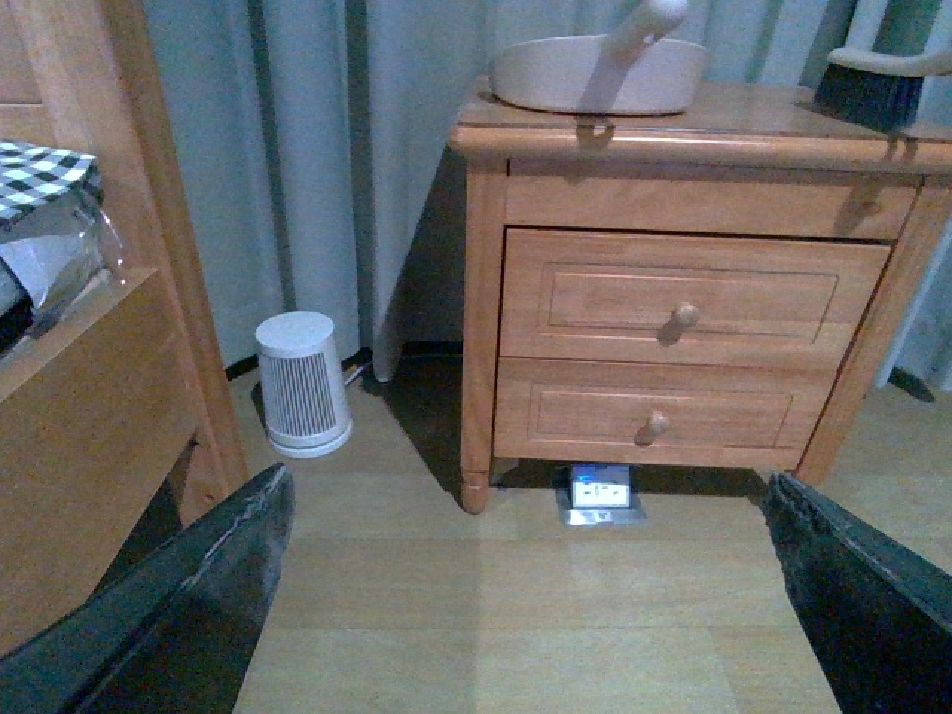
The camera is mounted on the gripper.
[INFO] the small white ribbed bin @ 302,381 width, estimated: 0.12 meters
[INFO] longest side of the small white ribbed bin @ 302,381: 0.22 meters
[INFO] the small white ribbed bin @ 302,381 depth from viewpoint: 0.83 meters
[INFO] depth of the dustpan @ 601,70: 0.54 meters
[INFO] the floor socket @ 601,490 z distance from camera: 0.79 meters
